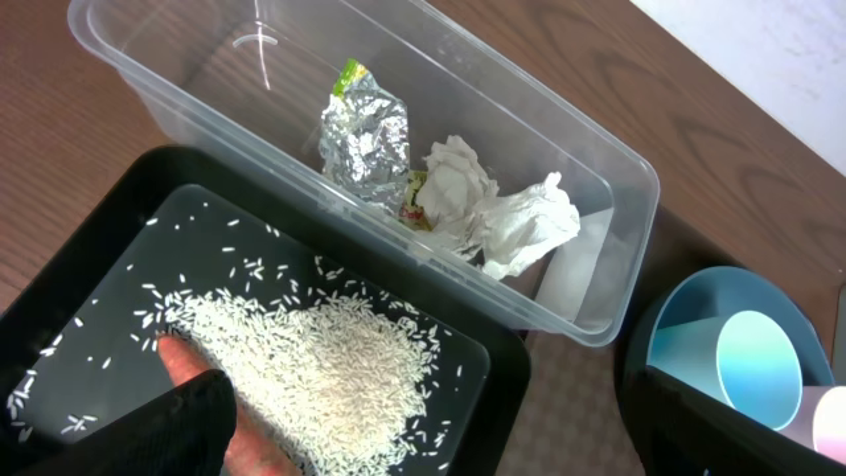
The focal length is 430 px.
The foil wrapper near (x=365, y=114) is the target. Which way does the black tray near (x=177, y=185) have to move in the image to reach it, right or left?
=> Right
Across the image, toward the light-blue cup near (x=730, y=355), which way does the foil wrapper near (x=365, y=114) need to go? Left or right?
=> Right
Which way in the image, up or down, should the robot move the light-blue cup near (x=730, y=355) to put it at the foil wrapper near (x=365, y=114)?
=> Up
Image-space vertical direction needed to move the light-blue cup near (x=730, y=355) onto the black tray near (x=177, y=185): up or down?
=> Up
